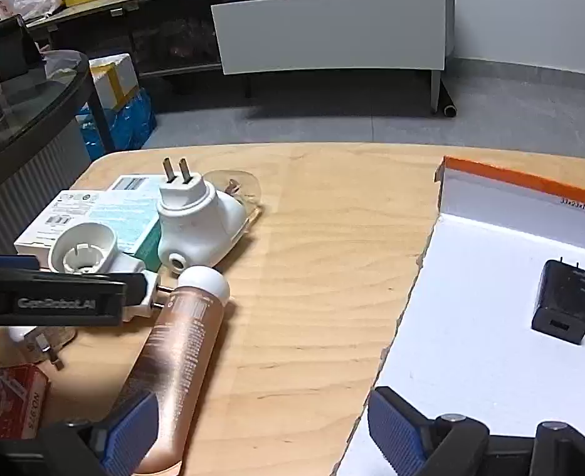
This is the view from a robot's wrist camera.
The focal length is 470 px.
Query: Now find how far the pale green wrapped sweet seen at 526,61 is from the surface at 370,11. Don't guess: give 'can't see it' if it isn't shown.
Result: can't see it
Query: Find the red card pack. Give the pixel, then the depth in m. Don't guess: give 'can't see it' if it isn't shown.
Result: 18,400, 0.222 m
Query: Find a white cap. Give the pixel, then the depth in m. Don't guess: give 'can't see it' if it isn't shown.
Result: 205,282, 0.268 m
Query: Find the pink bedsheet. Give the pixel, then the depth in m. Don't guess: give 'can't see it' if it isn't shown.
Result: can't see it
Query: How far away from the viewer does the orange-rimmed white tray seen at 498,347 sit? Don't guess: give 'can't see it' if it isn't shown.
Result: The orange-rimmed white tray seen at 498,347 sits about 0.247 m away.
Query: What is the depth value of the black charger? Don't guess: give 'can't see it' if it isn't shown.
Result: Approximately 0.246 m.
